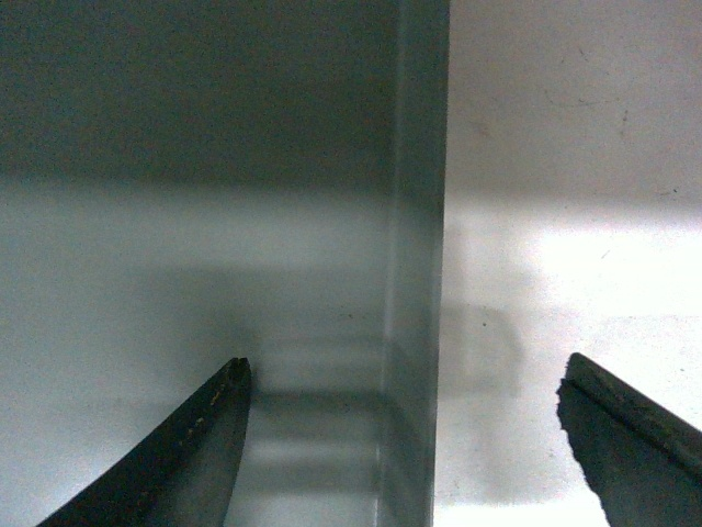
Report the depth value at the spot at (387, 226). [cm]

10.6 centimeters

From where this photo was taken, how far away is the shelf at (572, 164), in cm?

11.4 centimeters

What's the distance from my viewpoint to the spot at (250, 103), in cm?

10.8 centimeters

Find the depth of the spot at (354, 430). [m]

0.105 meters

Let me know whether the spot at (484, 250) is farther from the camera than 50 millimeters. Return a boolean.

true

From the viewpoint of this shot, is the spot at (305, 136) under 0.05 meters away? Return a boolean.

false

